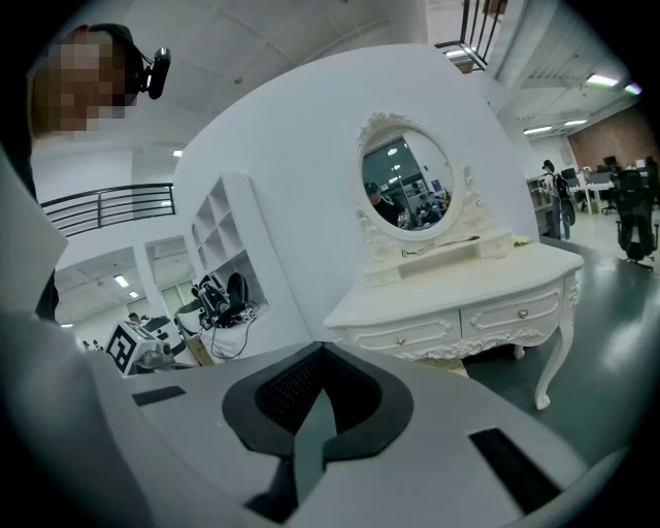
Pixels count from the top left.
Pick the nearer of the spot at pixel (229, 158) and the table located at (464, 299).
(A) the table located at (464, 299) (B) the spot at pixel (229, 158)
A
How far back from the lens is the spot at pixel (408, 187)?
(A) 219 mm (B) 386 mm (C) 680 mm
C
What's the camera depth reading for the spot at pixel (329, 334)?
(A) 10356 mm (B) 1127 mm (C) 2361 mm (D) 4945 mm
B
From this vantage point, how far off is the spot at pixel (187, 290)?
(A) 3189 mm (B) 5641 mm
A
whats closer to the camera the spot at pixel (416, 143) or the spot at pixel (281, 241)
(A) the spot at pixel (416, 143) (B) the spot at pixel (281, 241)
A
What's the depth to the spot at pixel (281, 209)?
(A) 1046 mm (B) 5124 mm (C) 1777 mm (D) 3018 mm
A
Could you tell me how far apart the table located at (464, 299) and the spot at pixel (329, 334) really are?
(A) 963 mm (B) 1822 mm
A
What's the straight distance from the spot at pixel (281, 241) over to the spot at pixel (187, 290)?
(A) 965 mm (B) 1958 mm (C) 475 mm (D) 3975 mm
D
